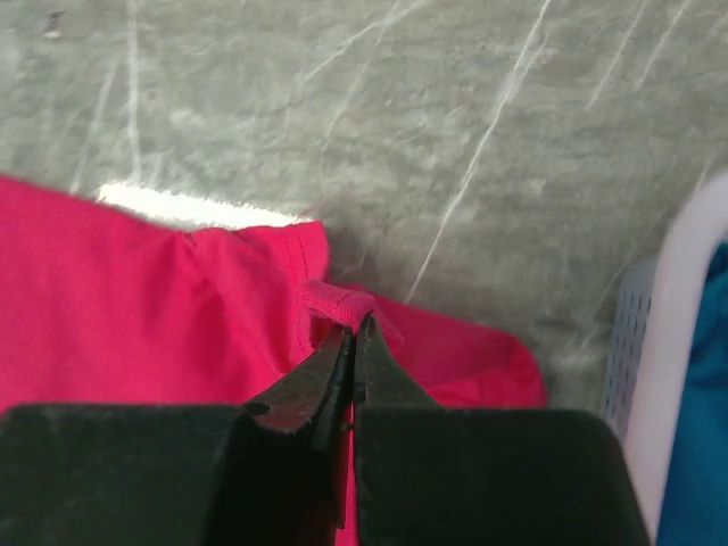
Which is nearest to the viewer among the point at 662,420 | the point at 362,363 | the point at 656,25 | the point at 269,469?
the point at 269,469

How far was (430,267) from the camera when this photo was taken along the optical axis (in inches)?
9.50

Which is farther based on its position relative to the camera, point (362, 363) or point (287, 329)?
point (287, 329)

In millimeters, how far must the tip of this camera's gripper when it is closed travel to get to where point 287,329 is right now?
94

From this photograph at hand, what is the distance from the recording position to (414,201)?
23.9 centimetres

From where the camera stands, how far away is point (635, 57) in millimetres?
228

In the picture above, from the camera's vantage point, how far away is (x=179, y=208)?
0.25 meters

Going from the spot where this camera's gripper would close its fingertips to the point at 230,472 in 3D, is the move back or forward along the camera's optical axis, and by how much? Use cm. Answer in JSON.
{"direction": "back", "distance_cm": 11.6}

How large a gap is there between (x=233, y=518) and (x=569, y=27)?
0.27m

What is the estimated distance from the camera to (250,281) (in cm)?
23.2

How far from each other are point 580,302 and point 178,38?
10.21 inches

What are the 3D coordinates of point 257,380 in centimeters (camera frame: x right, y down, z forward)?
(-6.3, 6.0, 24.4)

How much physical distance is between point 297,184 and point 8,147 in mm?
166

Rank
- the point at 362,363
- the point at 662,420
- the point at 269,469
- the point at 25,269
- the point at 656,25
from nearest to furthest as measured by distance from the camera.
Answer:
1. the point at 269,469
2. the point at 362,363
3. the point at 662,420
4. the point at 656,25
5. the point at 25,269

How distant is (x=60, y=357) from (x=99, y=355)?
2.4cm

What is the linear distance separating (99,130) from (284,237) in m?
0.12

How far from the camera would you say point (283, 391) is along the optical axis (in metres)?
0.08

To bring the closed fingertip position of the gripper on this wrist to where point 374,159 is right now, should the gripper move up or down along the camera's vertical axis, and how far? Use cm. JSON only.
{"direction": "up", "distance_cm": 7.8}

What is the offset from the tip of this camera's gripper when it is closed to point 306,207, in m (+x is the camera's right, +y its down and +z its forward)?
(-0.031, -0.053, 0.093)

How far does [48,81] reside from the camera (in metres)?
0.24

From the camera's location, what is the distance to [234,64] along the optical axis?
23.9cm

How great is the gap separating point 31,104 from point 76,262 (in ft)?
0.30

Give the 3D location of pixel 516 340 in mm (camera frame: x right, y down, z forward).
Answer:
(76, 37, 236)

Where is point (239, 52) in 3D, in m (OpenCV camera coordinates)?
(-0.072, -0.117, 0.239)

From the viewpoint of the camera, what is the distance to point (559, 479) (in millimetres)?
30

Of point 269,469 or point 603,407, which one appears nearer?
point 269,469
